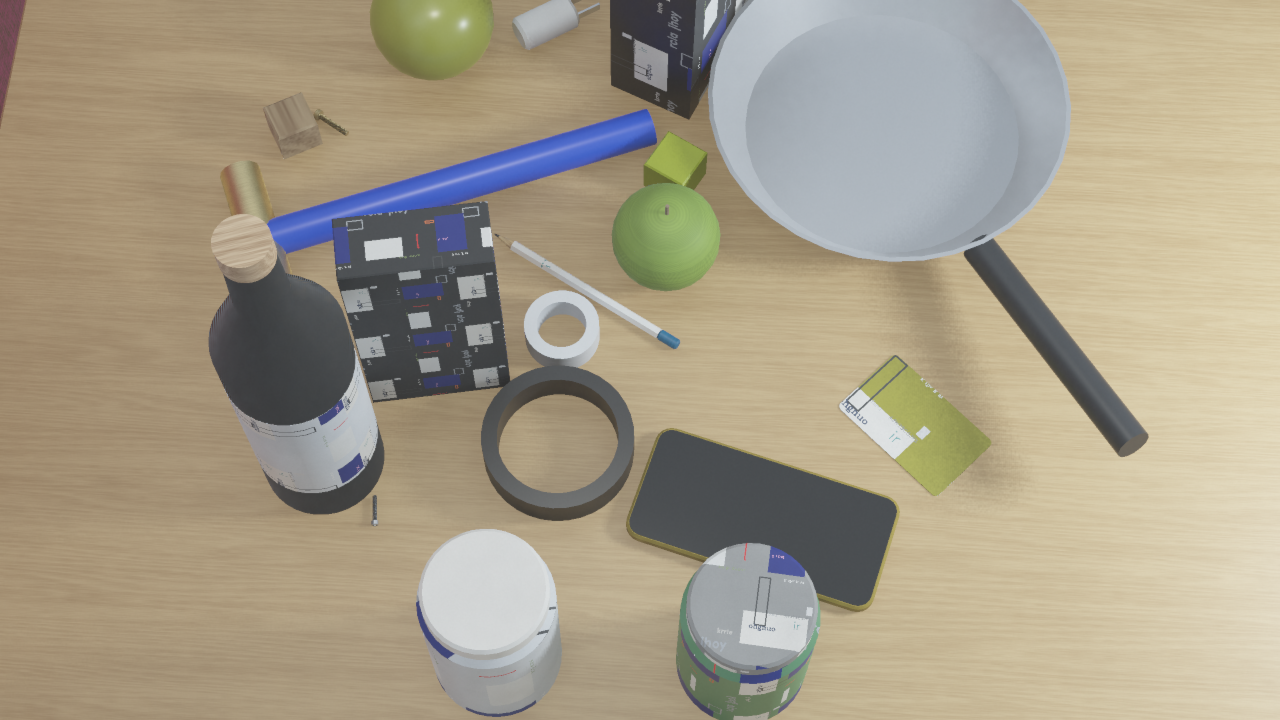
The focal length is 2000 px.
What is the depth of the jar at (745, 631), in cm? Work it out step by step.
True span ≈ 7.7 cm
Edge pixels: (679, 626), (816, 638)
Span in the image = √((816 − 679)² + (638 − 626)²) = 138 px
Distance = focal length × true span / span in the image = 2000 × 7.7 / 138 = 111.6 cm
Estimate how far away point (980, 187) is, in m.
1.342
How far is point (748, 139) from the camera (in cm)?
135.6
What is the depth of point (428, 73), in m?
1.338
